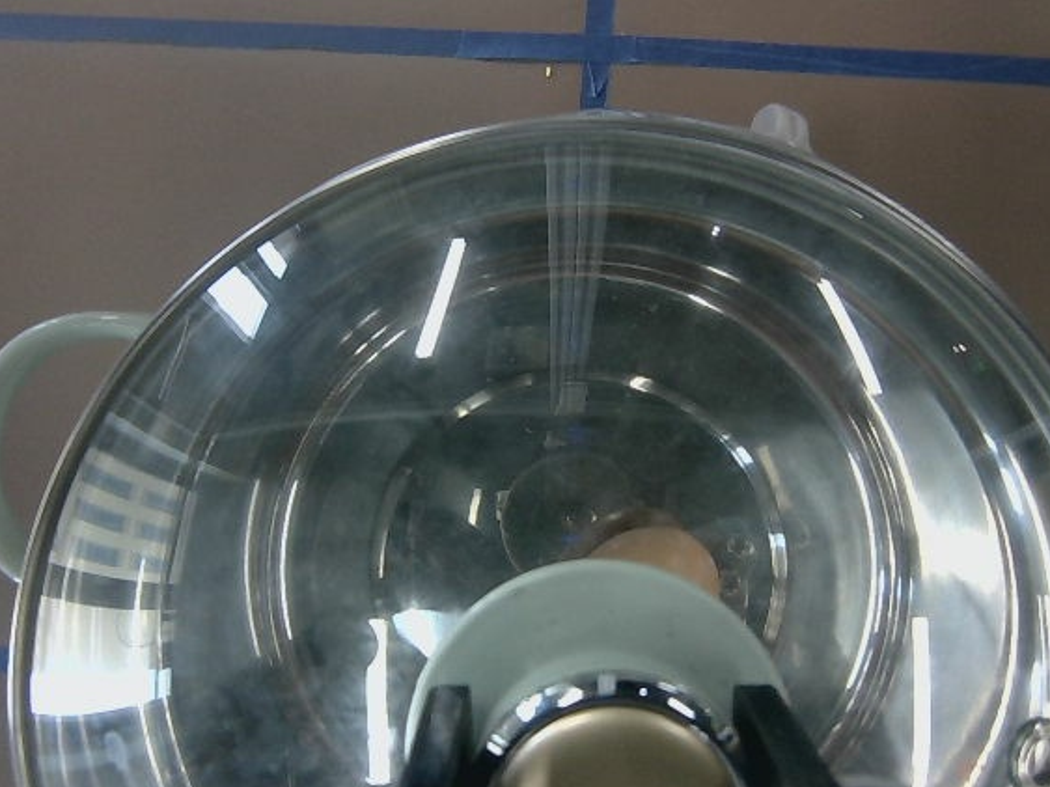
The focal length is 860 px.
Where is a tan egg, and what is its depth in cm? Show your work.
Position in the image: (666, 547)
Edge pixels: (614, 535), (715, 568)
Apparent size = sqrt((715 - 614)^2 + (568 - 535)^2) = 106 px
True size ≈ 3.5 cm
Distance = focal length * true size / apparent size = 860 * 3.5 / 106 = 28.4 cm
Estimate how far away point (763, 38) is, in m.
0.308
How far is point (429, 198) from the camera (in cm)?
19.9
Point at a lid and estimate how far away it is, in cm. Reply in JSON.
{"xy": [517, 342], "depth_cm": 26.2}
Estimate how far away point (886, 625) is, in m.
0.253
